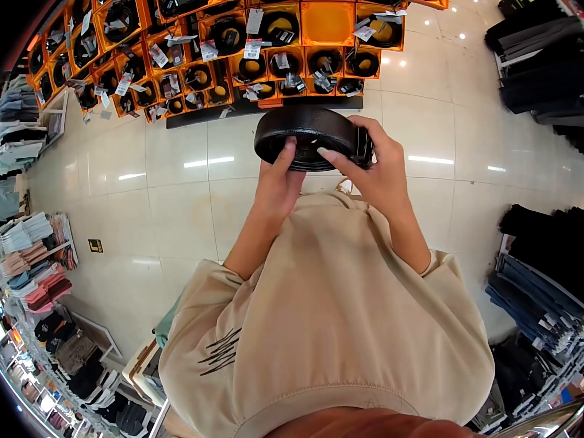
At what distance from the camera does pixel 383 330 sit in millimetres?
212

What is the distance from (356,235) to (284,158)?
22.8cm

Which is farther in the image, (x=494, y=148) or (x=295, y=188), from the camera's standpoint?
(x=494, y=148)

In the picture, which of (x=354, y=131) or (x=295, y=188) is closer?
(x=354, y=131)

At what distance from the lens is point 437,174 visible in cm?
134.7

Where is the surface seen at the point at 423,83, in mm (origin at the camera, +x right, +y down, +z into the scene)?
(921, -996, 1202)

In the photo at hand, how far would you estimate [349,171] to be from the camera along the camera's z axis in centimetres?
25.9

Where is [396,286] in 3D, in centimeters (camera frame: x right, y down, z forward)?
(14.9, 9.8, 29.1)

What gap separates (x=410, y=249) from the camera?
0.311 meters

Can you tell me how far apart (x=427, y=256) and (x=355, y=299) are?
0.187 metres

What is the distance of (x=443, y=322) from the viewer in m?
0.227

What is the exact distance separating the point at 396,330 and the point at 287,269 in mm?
166

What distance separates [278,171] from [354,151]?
105mm

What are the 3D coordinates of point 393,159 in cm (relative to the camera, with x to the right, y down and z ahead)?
(11.3, -6.7, 23.0)

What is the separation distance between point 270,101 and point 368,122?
115.2cm

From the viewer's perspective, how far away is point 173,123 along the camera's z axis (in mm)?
1361

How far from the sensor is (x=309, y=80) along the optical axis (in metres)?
1.023

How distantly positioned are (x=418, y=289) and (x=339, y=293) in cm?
13.1

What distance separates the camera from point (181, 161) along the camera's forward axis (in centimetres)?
147.0

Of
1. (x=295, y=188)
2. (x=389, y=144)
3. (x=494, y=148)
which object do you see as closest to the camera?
(x=389, y=144)

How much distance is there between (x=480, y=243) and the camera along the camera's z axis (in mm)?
1495

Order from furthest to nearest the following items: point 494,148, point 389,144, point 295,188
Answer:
point 494,148, point 295,188, point 389,144
